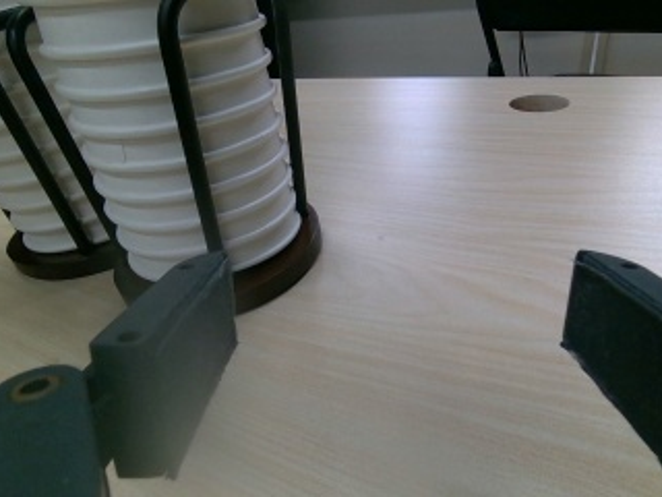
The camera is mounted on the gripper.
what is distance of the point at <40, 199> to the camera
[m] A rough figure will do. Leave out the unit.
0.25
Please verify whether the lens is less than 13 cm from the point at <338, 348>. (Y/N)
N
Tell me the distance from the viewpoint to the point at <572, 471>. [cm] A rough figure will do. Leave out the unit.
12
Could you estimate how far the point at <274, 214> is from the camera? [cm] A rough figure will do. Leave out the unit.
21
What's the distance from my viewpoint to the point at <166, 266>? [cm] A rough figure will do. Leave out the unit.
21
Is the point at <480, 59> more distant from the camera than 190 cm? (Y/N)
N
